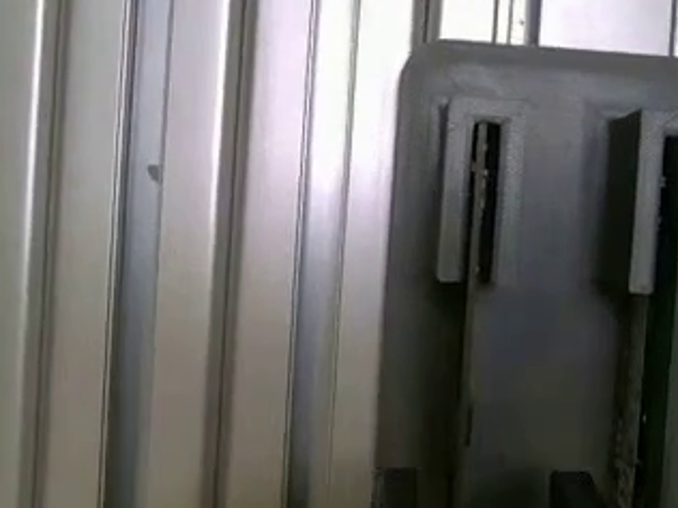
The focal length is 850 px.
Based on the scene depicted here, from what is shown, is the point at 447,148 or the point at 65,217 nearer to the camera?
the point at 447,148

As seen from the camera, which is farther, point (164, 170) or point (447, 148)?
point (164, 170)

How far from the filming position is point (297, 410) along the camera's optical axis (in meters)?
0.192

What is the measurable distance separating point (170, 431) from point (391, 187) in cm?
7.3

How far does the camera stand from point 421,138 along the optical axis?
0.586ft

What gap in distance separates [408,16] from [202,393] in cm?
9.5

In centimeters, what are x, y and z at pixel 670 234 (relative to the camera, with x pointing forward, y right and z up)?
(15.4, 6.3, 0.4)

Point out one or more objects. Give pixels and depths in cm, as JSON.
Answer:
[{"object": "ram", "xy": [477, 230], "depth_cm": 15.5}, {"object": "grey holder", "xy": [552, 401], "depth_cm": 17.8}]

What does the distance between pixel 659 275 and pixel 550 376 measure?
3.5 centimetres

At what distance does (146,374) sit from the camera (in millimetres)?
194

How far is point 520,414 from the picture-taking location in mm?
179

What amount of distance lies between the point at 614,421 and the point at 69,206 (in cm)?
12.8

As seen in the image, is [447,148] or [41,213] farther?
[41,213]

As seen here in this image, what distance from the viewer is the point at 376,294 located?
186mm

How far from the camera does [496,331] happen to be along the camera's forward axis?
0.585 ft

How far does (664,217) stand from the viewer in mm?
157

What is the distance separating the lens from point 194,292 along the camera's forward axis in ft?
0.624

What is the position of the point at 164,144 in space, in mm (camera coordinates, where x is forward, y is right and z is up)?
(190, -38, 24)
